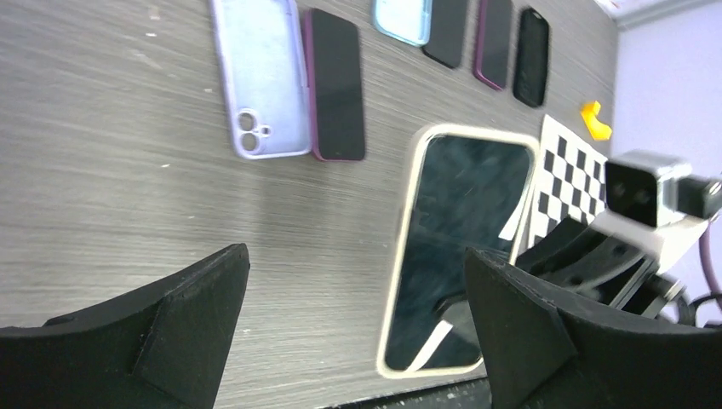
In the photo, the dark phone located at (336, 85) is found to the left of the gripper.
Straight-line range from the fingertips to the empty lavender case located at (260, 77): 0.243 m.
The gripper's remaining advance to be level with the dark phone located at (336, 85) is 0.249 m.
